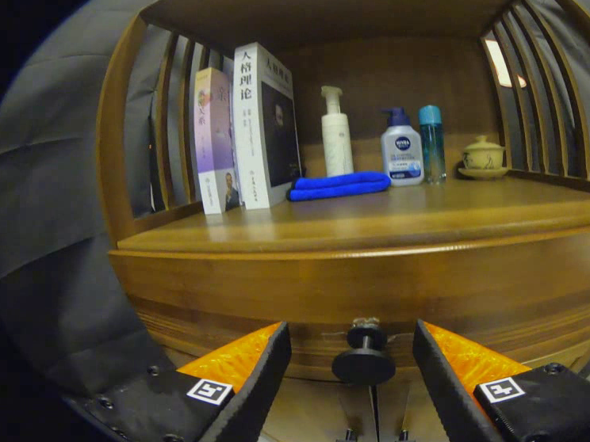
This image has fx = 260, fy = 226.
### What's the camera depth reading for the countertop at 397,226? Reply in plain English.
The range from the camera to the countertop at 397,226 is 0.163 metres.

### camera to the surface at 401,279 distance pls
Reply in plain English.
The distance from the camera to the surface at 401,279 is 0.139 metres.

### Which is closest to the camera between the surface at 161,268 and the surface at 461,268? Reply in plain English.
Depth-wise, of the surface at 161,268 and the surface at 461,268, the nearer is the surface at 461,268.

